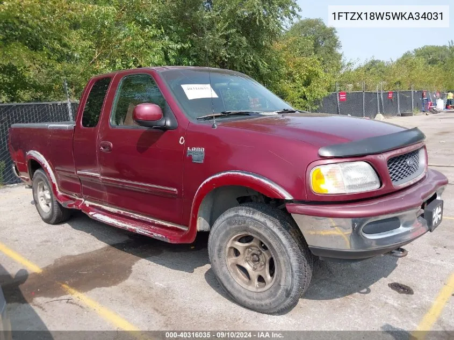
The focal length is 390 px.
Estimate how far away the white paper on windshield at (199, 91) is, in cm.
375.8
